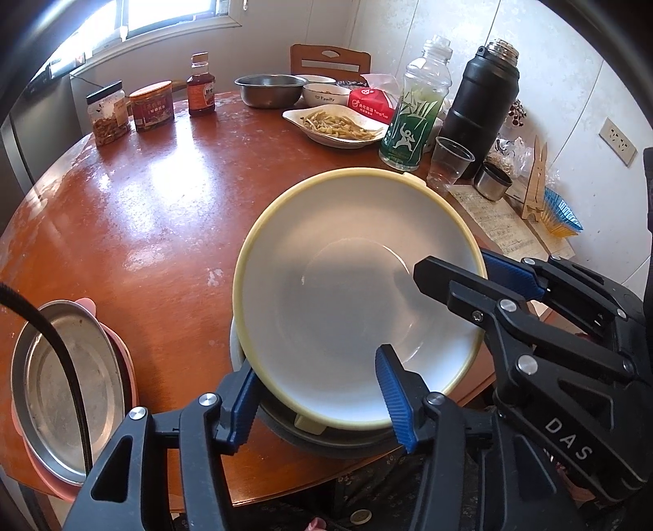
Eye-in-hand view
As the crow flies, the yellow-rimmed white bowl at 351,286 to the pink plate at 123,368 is 16 centimetres.
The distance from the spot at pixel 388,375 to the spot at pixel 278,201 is 8 centimetres.
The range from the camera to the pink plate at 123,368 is 12 centimetres.
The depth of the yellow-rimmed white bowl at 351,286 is 13 centimetres.
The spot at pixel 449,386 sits 10 centimetres from the camera.
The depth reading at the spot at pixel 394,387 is 9 centimetres.
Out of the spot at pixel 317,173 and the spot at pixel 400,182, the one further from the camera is the spot at pixel 317,173.
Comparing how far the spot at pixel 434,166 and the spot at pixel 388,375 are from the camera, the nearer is the spot at pixel 388,375.
